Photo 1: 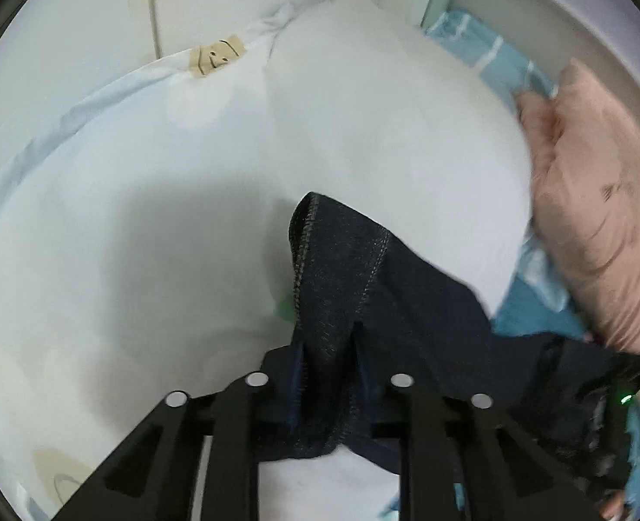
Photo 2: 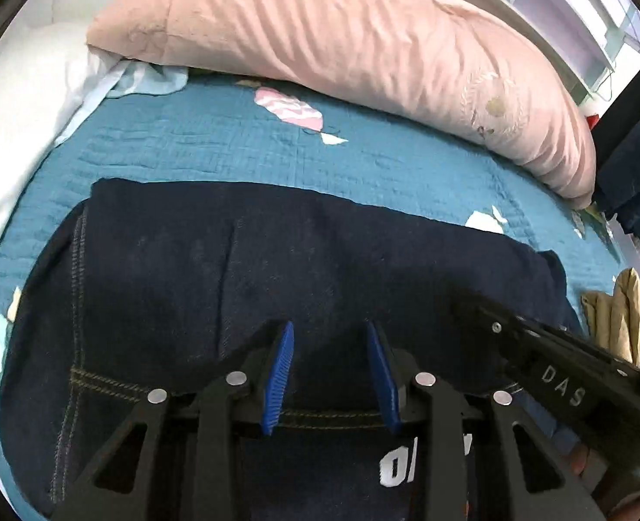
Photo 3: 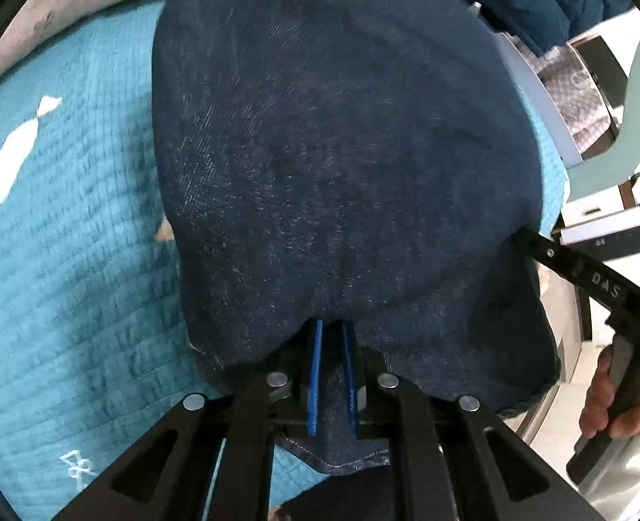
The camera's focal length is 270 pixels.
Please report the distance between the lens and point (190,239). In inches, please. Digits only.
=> 3.9
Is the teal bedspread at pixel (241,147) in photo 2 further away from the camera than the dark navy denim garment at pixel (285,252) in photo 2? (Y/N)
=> Y
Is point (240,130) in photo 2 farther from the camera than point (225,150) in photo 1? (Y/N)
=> Y
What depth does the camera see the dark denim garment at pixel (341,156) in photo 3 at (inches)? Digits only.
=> 4.6
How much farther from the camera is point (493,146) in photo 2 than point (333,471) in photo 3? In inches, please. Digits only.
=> 8.2
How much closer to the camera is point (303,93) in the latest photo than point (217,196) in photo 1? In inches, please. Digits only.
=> 1.4
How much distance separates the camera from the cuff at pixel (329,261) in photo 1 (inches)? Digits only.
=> 4.5
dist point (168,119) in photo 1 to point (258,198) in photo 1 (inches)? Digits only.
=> 4.0
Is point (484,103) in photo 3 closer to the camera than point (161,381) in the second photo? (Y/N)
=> N
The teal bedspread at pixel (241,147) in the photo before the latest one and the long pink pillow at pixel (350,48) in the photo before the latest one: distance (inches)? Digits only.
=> 6.4
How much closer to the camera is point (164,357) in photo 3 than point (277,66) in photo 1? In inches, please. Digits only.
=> 2.6
